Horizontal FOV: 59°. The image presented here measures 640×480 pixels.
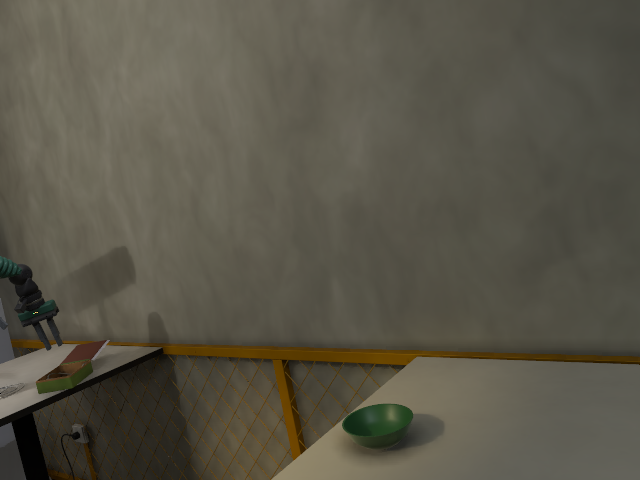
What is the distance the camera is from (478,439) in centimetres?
105.9

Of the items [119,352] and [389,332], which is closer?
[389,332]

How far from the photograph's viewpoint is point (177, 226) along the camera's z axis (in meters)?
2.098

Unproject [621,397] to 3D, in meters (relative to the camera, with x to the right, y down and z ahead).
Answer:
(0.596, 0.311, 1.114)

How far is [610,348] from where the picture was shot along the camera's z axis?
4.319 feet

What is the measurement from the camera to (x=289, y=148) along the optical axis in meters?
1.732

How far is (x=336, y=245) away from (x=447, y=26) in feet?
2.234

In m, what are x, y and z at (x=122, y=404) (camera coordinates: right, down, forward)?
(-0.893, 0.744, 2.549)

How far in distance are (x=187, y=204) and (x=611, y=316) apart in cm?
140.5

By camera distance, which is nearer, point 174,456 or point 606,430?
point 606,430

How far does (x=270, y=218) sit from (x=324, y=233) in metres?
0.213

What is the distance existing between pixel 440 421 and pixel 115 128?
167.4 cm

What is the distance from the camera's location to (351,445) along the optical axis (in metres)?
1.130

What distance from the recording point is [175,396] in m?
2.311

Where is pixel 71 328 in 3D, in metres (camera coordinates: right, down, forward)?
(-1.177, 0.419, 2.671)

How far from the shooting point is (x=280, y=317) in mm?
1892

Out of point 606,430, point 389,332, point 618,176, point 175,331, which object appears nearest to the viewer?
point 606,430

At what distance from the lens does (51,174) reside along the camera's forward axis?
2.510 meters

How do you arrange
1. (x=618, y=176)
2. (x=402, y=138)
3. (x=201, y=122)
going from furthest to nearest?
(x=201, y=122) > (x=402, y=138) > (x=618, y=176)

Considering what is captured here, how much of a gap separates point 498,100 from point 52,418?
274.8cm

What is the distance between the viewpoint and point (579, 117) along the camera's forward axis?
125.8 cm

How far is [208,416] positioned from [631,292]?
158.9cm

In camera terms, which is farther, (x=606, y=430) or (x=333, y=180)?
(x=333, y=180)
